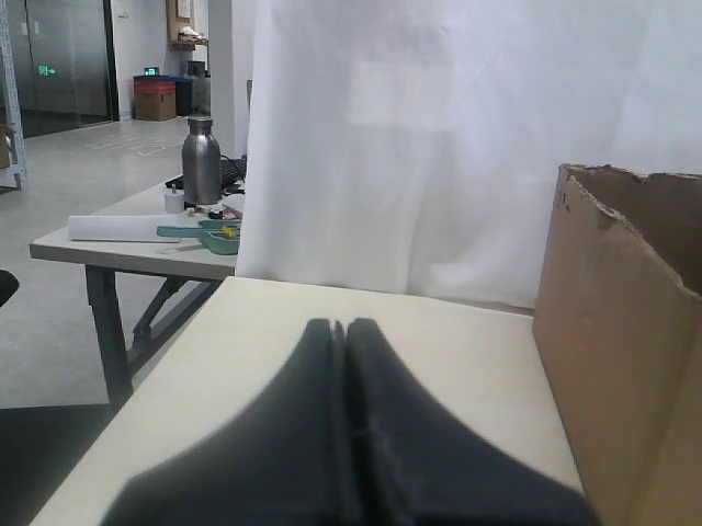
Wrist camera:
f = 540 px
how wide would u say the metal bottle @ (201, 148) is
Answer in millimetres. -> 64 millimetres
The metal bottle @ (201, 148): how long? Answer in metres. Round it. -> 0.15 metres
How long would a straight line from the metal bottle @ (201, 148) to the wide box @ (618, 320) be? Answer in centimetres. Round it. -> 75 centimetres
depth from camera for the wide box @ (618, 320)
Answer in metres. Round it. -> 0.38 metres
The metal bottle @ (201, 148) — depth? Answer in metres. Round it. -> 0.95 metres
